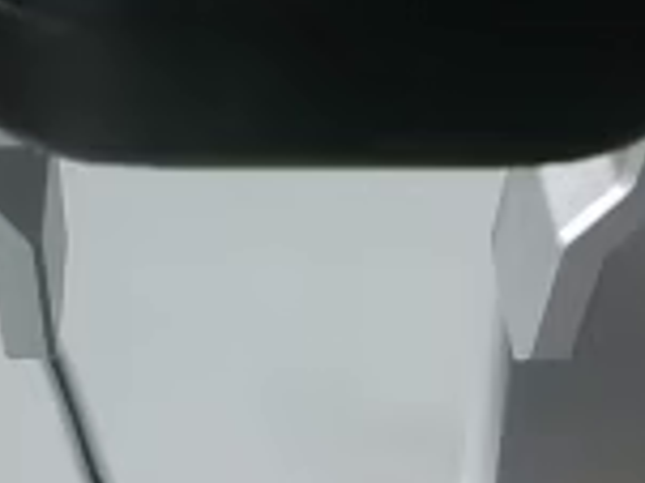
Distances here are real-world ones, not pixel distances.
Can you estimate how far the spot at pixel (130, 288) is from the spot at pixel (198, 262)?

The spot at pixel (130, 288) lies at a distance from the spot at pixel (198, 262) of about 2.2 centimeters.

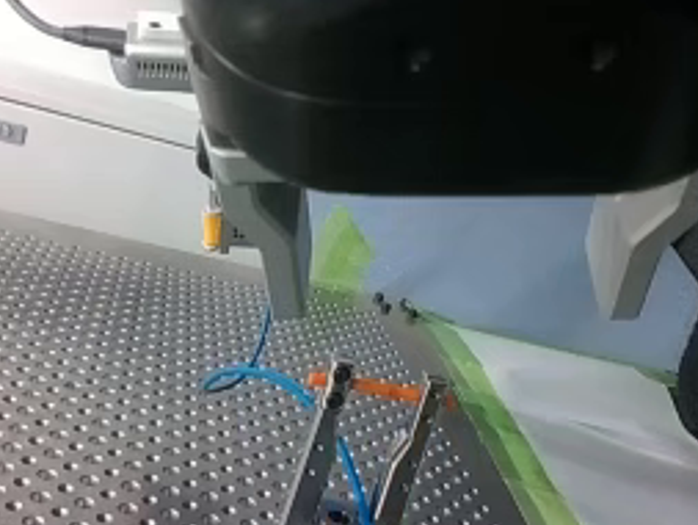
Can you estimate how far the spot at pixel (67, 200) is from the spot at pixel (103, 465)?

The spot at pixel (67, 200) lies at a distance from the spot at pixel (103, 465) of about 86.8 centimeters.

